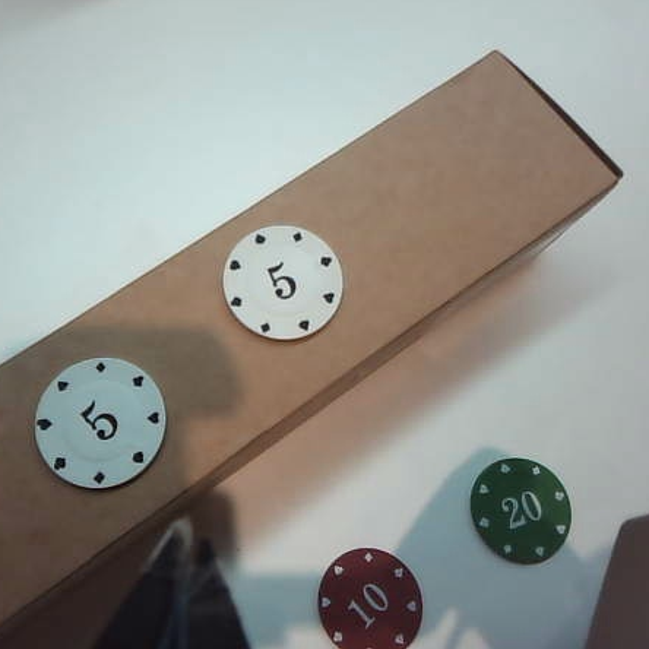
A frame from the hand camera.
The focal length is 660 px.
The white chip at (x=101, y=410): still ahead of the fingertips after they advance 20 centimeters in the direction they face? Nope
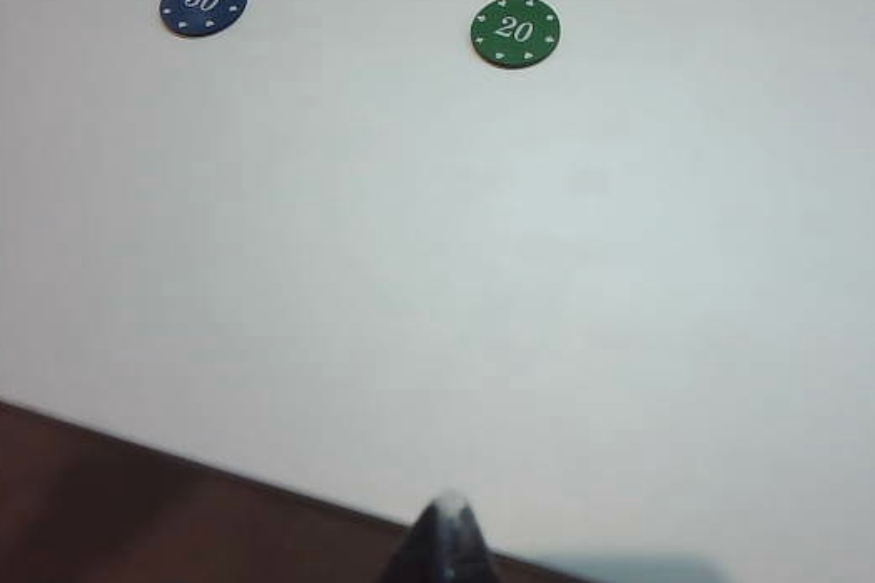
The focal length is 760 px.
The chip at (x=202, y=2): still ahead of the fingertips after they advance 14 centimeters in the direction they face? Yep
